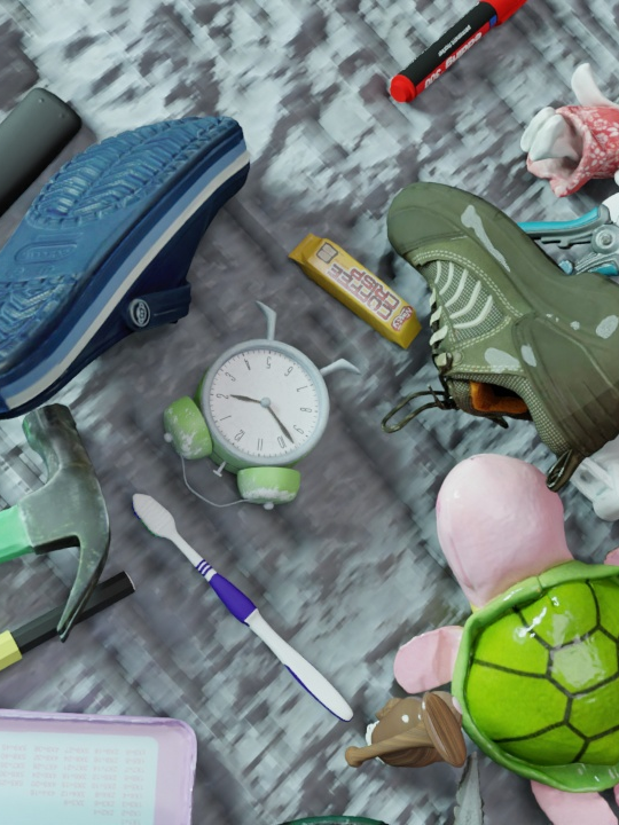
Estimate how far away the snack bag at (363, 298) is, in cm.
69.5
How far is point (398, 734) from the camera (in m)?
0.578
